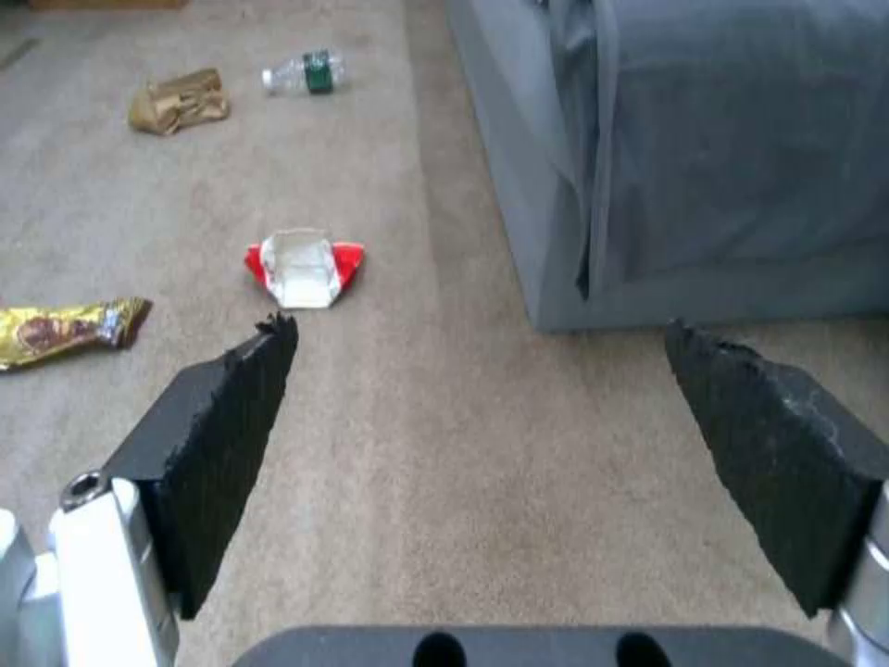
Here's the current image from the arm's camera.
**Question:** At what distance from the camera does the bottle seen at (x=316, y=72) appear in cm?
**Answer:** Maybe 97.0 centimetres.

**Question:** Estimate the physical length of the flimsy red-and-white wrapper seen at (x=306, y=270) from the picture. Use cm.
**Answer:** Estimated 14.1 centimetres.

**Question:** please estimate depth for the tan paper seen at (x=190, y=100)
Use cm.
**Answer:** Around 89.3 centimetres.

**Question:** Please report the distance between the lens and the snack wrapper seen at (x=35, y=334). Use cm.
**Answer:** Its depth is about 55.0 centimetres.

